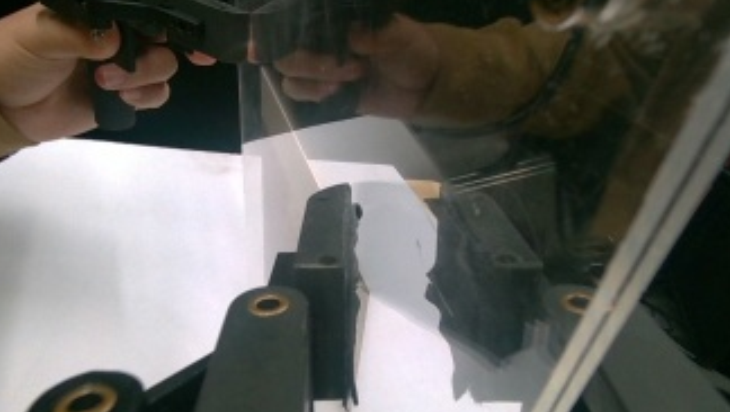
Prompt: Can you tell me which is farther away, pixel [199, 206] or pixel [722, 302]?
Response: pixel [722, 302]

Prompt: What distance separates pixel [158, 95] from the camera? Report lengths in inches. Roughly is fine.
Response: 12 in

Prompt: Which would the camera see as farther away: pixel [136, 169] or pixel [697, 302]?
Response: pixel [697, 302]

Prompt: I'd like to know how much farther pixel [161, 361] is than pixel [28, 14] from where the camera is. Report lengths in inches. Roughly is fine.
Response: 4 in

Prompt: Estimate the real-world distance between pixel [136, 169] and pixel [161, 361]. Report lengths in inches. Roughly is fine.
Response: 10 in

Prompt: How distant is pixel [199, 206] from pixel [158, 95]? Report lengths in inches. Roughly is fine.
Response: 9 in

